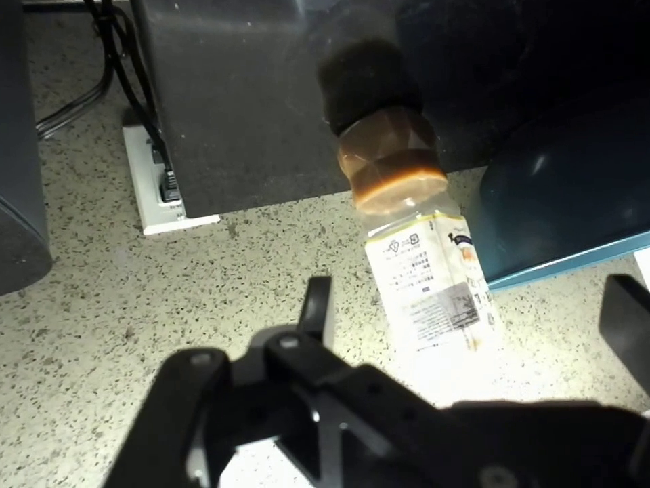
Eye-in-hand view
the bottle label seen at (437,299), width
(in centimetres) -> I'd say 6.7 centimetres.
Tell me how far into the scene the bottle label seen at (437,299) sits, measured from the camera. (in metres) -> Its depth is about 0.292 metres.
